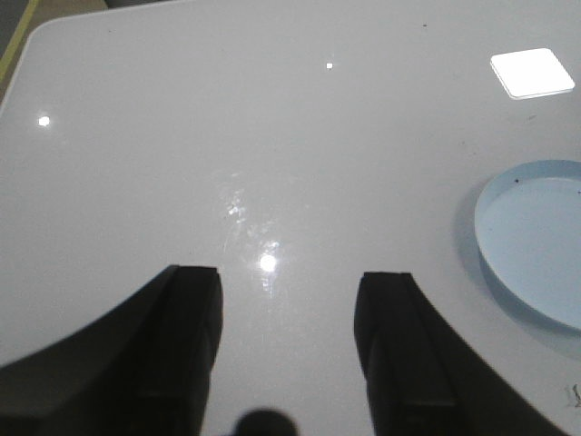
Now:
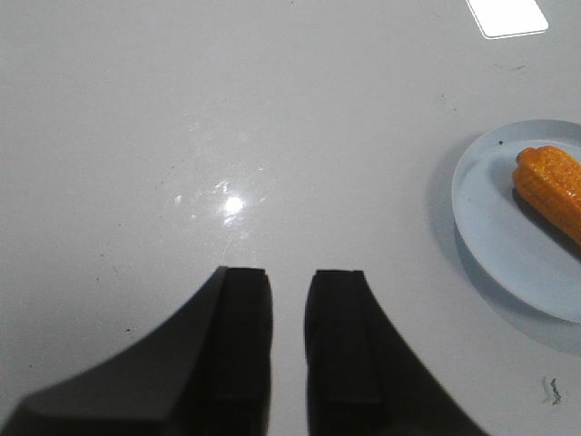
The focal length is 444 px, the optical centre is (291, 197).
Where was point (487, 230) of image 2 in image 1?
[509, 256]
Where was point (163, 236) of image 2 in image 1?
[224, 264]
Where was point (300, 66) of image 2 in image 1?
[336, 121]
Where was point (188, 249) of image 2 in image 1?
[245, 274]
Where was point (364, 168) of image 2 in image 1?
[395, 205]
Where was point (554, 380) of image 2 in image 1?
[575, 385]
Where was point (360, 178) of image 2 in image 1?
[393, 213]
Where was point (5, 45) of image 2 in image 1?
[90, 112]
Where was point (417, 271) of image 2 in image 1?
[447, 292]
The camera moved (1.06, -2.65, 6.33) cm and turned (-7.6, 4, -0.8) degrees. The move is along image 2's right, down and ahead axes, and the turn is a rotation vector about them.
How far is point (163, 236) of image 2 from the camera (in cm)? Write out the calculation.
In image 1: (224, 264)
Lens distortion: small
Without the rotation = (224, 264) rotated by (7.6, -4, 0.8) degrees = (192, 204)
Parallax in y = 204 - 236 = -32 px
Pixels from centre = 204 - 197 = 7 px
Depth = (focal length * move down - pixels from centre * move ahead) / parallax = (444 * (-2.65) - 7 * 6.33) / (-32) = (-1176.6 - 44.31) / (-32) = -1220.91 / (-32) = 38.2 cm
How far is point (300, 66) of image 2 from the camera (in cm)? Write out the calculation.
In image 1: (336, 121)
Lens distortion: small
Without the rotation = (336, 121) rotated by (7.6, -4, 0.8) degrees = (307, 60)
Parallax in x = 307 - 300 = 7 px, too small to triangulate
Depth by eye ≈ 47.4 cm
